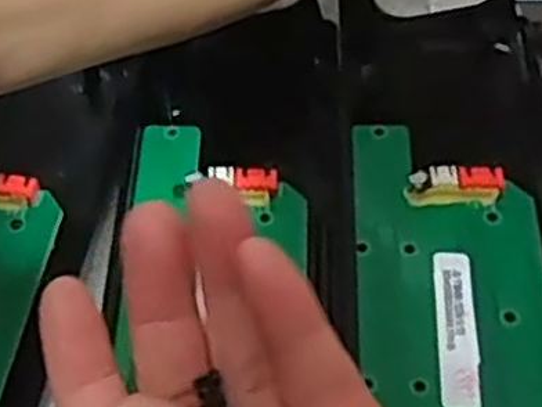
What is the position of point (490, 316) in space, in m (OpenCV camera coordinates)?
(0.062, 0.032, 0.280)

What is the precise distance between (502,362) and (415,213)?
0.173ft

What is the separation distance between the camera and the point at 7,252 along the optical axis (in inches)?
11.31

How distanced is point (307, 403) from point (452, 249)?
0.378 ft

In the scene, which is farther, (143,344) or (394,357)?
(394,357)

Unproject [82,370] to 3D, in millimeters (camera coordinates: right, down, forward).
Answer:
(-40, 35, 198)

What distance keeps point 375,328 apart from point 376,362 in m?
0.010

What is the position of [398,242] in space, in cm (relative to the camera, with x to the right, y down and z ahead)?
(3.8, 1.2, 29.3)

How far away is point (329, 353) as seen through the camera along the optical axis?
190mm

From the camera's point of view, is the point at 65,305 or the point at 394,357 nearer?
the point at 65,305

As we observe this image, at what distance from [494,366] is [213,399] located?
0.104 meters

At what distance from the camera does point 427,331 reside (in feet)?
0.909

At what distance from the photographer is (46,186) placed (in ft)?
0.998

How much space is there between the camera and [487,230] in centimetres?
29.5

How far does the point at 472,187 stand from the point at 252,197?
2.64 inches

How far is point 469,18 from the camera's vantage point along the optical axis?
0.348 m

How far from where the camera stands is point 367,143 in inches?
12.42

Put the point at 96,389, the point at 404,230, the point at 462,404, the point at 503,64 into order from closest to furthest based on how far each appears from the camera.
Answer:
1. the point at 96,389
2. the point at 462,404
3. the point at 404,230
4. the point at 503,64

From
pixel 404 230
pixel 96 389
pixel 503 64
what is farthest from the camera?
pixel 503 64

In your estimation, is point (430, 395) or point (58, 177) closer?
point (430, 395)

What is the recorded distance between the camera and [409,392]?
0.874ft

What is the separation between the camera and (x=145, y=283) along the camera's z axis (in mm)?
196
